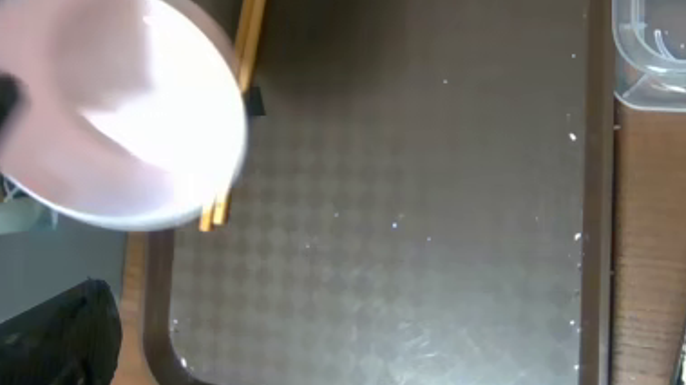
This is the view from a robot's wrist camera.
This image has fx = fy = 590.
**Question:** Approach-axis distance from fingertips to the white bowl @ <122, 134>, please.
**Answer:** Around 7.4 in.

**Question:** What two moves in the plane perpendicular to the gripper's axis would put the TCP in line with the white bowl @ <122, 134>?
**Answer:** 5.5 in left / 2.2 in down.

